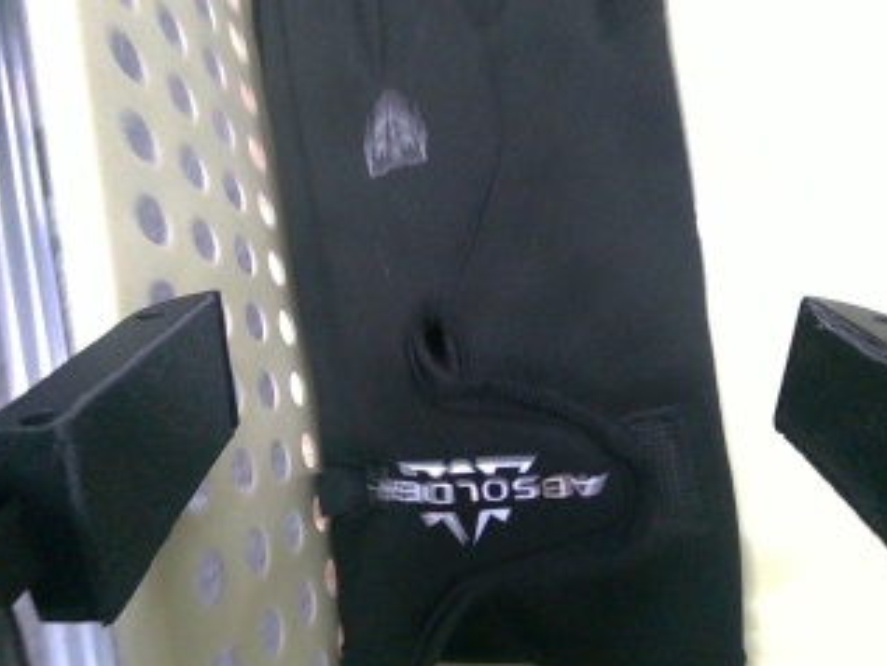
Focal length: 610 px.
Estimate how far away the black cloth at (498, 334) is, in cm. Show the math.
Actual size ~ 9.0 cm
Edge pixels: (313, 359), (704, 307)
Size in pixels = sqrt((704 - 313)**2 + (359 - 307)**2) = 394 px
Depth = focal length * actual size / size in pixels = 610 * 9.0 / 394 = 13.9 cm
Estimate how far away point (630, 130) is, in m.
0.133
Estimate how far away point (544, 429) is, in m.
0.128
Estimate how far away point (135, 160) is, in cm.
10.7
